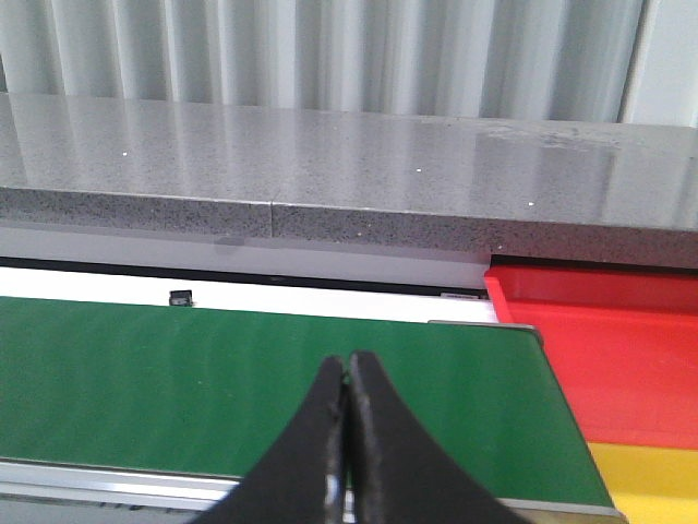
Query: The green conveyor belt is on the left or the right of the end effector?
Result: For alignment with the green conveyor belt, the direction of travel is left.
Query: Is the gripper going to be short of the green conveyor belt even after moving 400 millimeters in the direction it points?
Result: no
